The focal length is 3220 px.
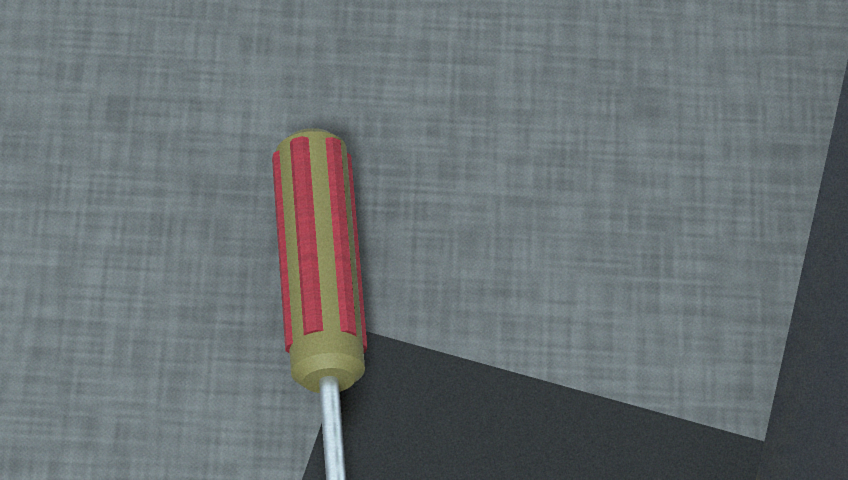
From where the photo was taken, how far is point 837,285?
49.7 centimetres

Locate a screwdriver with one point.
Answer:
[320, 275]

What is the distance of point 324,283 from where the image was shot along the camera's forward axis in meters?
0.89

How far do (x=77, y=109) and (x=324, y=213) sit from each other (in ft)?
0.29

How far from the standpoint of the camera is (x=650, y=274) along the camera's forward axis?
36.19 inches

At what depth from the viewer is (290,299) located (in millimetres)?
891

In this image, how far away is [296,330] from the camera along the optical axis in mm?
884

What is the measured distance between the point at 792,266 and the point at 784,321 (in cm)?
1.9

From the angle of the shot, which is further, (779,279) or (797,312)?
(779,279)

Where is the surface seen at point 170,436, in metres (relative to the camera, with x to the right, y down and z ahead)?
(-0.070, 0.054, 0.884)

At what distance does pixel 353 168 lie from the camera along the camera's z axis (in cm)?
93.3

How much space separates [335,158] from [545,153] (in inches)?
2.64

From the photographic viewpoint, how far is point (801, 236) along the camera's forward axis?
0.93 metres

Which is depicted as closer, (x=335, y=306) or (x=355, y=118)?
(x=335, y=306)

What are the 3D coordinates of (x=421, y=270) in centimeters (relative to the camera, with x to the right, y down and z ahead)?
(-0.1, 0.9, 91.6)

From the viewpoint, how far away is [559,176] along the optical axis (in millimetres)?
935

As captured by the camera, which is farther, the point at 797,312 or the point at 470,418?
the point at 470,418
